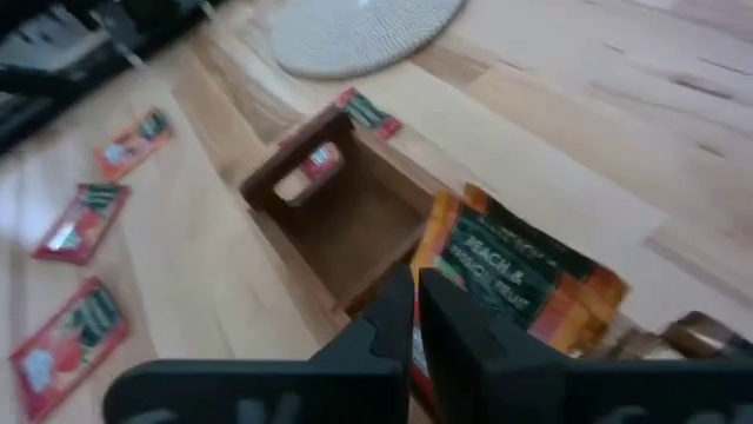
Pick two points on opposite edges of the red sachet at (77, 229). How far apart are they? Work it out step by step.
Actual size ≈ 7.3 cm
Edge pixels: (60, 259), (106, 184)
Apparent size = sqrt((106 - 60)^2 + (259 - 184)^2) = 88 px
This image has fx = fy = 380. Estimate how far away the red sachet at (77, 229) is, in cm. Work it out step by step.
Depth = focal length * actual size / apparent size = 380 * 7.3 / 88 = 31.5 cm
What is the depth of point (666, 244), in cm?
17.8
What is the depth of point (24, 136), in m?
0.44
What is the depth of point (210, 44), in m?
0.43
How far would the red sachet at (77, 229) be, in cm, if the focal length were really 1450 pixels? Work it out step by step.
Depth = focal length * actual size / apparent size = 1450 * 7.3 / 88 = 120.3 cm
